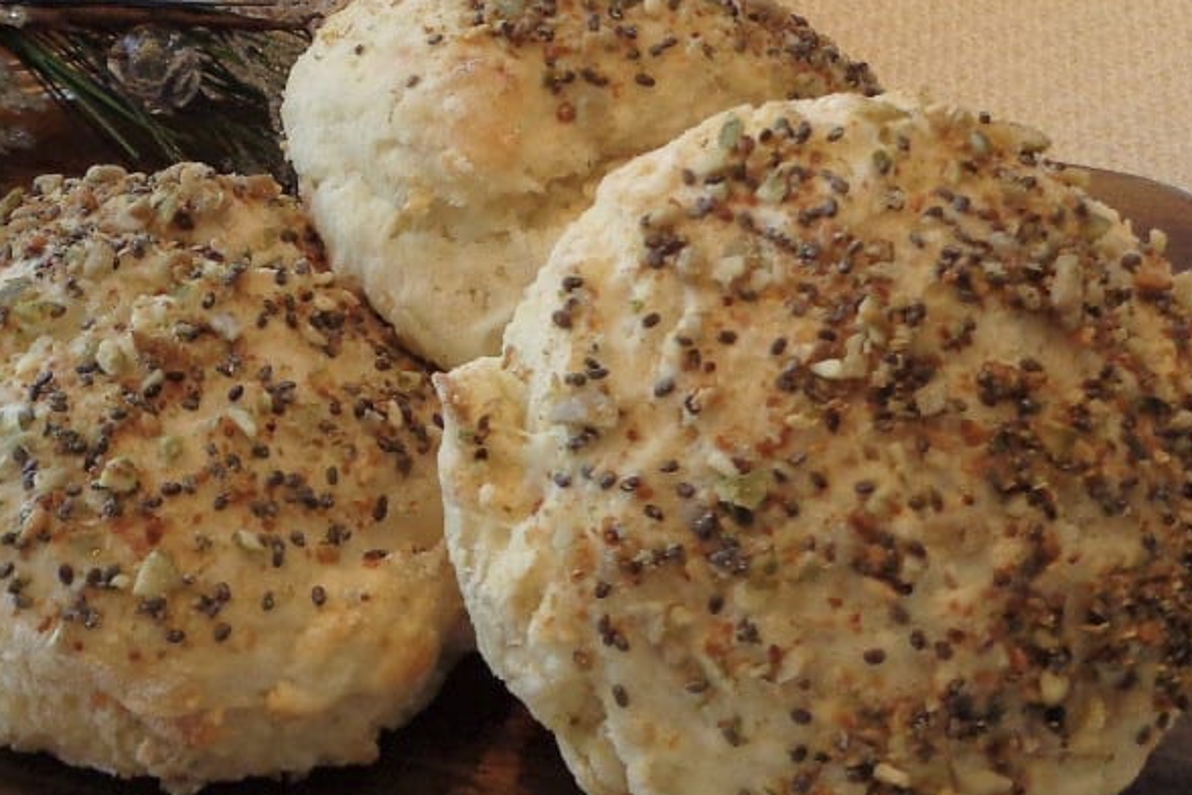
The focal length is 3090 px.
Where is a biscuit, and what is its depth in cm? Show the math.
Position in the image: (852, 499)
Endpoints: (590, 213), (1120, 787)
Size in the image = √((1120 - 590)² + (787 - 213)²) = 781 px
Real size ≈ 7.6 cm
Depth = focal length × real size / size in the image = 3090 × 7.6 / 781 = 30.1 cm
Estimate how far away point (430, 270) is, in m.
0.345
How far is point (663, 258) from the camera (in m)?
0.312
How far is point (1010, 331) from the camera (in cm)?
30.5
